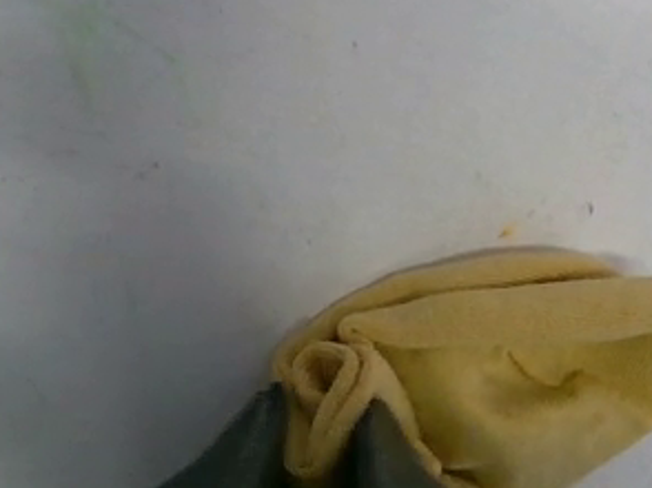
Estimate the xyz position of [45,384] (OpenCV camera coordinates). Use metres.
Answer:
(-0.044, 0.022, 0.137)

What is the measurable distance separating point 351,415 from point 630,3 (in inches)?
3.80

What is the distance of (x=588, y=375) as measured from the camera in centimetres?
17.8

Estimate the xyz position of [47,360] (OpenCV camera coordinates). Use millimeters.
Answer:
(-43, 18, 136)

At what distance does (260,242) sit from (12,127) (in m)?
0.04

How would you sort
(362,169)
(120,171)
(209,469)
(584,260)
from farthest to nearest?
(584,260) → (362,169) → (120,171) → (209,469)

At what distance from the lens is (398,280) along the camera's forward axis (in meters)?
0.16

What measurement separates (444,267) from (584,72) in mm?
46

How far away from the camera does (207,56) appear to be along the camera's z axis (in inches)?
5.18

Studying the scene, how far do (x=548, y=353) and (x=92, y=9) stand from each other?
105 millimetres

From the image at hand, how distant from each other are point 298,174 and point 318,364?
0.110 feet

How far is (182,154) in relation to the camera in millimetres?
135

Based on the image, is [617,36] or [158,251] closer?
[158,251]

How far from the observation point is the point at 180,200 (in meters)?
0.14

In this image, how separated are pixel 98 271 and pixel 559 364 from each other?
93 millimetres

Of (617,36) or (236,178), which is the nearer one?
(236,178)

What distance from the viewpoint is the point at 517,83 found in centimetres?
16.2

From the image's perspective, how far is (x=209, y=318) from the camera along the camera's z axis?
0.483 feet

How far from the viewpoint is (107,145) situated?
12.9 cm

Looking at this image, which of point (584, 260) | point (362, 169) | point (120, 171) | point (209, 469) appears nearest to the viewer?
point (209, 469)

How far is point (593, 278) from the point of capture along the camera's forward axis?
0.18m

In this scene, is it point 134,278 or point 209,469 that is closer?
point 209,469

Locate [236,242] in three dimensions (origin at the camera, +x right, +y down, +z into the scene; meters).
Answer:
(-0.015, 0.000, 0.145)
